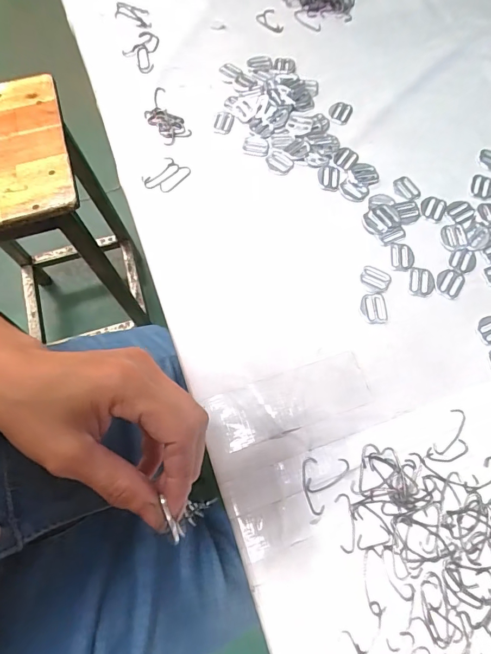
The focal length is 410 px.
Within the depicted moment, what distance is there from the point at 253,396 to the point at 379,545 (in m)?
0.142

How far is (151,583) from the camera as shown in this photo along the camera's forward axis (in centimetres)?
36.6

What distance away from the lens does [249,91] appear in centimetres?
45.4

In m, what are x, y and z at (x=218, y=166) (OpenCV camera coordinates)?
(-0.028, -0.167, 0.420)

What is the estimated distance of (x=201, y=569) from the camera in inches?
16.13

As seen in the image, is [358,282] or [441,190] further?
[441,190]

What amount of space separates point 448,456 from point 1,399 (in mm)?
307

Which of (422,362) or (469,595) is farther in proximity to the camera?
(422,362)

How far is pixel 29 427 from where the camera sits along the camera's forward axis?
0.623 ft

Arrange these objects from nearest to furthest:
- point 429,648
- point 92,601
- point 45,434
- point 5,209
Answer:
point 45,434
point 429,648
point 92,601
point 5,209

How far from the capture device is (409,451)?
0.316 m

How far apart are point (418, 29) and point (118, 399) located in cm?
58.5

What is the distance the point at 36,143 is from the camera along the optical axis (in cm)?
64.9

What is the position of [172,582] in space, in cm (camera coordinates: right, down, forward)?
(-6.9, 24.0, 38.1)

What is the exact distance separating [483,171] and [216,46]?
0.337 m

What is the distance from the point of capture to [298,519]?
0.301m

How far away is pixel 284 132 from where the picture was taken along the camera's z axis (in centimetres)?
43.9

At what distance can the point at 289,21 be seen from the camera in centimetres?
53.7

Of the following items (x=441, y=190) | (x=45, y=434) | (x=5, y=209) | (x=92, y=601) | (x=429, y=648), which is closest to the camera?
(x=45, y=434)

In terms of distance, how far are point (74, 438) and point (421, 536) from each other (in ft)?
0.837

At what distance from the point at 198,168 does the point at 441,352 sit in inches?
11.59

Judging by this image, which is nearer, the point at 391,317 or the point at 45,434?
the point at 45,434

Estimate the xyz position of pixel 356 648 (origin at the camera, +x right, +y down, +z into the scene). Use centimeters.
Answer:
(7.4, 21.7, 27.3)
